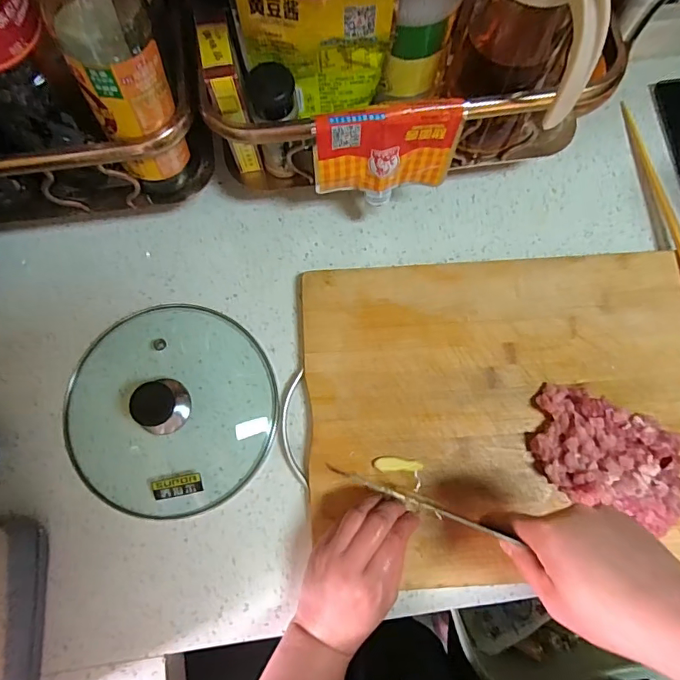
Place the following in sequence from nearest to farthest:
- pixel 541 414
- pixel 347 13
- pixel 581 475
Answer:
pixel 347 13
pixel 581 475
pixel 541 414

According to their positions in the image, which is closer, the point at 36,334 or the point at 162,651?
the point at 162,651

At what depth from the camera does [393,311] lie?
18.46 inches

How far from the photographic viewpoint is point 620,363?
462 millimetres

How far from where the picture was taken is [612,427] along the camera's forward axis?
0.41 metres

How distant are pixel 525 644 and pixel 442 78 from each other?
595 mm

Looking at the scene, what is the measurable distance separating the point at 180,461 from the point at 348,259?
261 millimetres

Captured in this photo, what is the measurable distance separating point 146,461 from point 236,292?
18.6 centimetres

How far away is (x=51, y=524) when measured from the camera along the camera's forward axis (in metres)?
0.45

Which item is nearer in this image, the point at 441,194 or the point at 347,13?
the point at 347,13

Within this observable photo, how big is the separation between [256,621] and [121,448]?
0.666 feet

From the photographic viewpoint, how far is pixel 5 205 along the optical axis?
0.44 meters

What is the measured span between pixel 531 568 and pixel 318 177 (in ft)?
1.12

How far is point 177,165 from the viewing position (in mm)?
423

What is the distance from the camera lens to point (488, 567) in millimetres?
424

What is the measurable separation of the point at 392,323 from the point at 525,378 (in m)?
0.14

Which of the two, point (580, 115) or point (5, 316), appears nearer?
point (5, 316)

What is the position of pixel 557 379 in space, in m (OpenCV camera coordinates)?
(0.207, 0.038, 0.458)

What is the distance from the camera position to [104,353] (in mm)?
484

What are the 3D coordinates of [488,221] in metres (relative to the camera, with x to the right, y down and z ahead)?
(0.157, -0.126, 0.508)

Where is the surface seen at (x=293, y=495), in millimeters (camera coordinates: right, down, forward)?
(-44, 146, 452)

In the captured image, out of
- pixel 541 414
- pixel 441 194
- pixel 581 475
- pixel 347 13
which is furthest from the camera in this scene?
pixel 441 194

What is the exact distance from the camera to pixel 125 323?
49.0 centimetres
